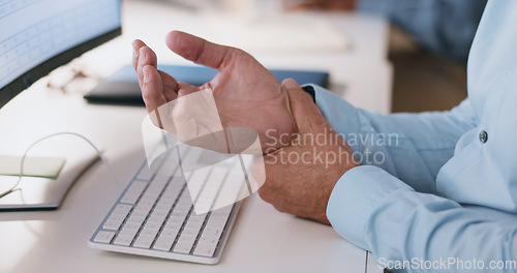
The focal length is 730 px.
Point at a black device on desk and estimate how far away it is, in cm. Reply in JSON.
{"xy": [182, 73], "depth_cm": 96.5}
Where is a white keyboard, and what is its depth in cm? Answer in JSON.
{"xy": [176, 211], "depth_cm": 68.1}
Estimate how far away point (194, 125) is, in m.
0.67
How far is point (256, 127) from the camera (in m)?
0.72
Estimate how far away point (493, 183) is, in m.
0.66
